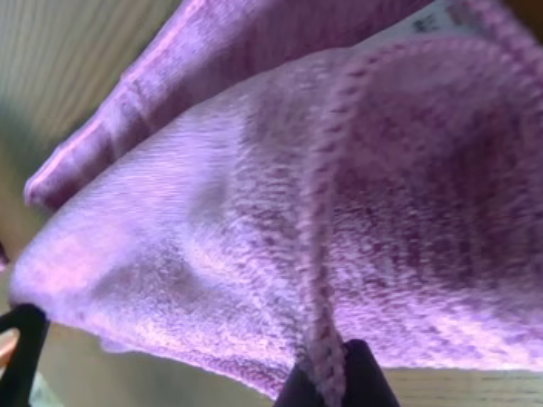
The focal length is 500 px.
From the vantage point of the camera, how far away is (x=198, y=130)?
0.433 feet

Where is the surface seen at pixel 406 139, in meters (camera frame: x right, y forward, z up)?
(0.026, 0.095, 0.013)

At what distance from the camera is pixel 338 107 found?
0.082 m

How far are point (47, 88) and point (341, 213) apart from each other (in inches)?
8.39

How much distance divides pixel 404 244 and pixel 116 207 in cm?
11.3

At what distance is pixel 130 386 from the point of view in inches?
18.20

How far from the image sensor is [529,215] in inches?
3.44

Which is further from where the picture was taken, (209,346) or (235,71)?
(209,346)

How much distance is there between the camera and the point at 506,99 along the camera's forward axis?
0.085 metres

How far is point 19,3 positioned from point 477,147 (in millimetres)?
229

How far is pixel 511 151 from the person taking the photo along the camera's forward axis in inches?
3.45

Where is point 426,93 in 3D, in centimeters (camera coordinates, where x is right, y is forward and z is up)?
(2.9, 8.9, 2.0)

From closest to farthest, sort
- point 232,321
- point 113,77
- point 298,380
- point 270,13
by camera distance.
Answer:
point 298,380, point 270,13, point 232,321, point 113,77

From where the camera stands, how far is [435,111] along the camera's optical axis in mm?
91

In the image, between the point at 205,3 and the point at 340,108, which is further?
the point at 205,3

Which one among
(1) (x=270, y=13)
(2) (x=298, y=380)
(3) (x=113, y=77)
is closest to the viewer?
(2) (x=298, y=380)

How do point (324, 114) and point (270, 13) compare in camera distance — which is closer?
point (324, 114)

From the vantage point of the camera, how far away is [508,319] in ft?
0.299

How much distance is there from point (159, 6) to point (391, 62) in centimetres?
10.4

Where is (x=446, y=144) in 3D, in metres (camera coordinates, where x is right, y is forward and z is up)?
(0.034, 0.093, 0.012)

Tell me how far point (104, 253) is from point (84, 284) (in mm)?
41

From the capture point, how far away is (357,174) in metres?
0.102

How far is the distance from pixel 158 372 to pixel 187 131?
0.284 meters
